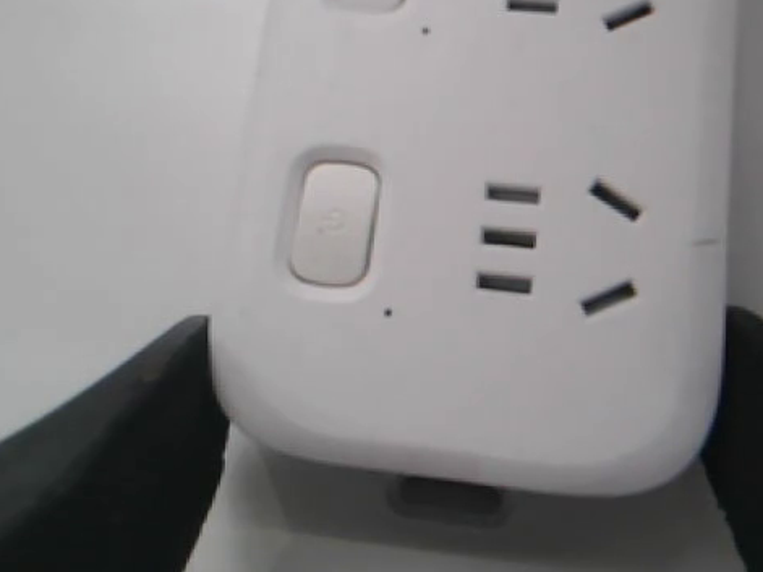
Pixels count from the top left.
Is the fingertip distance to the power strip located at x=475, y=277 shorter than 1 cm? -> no
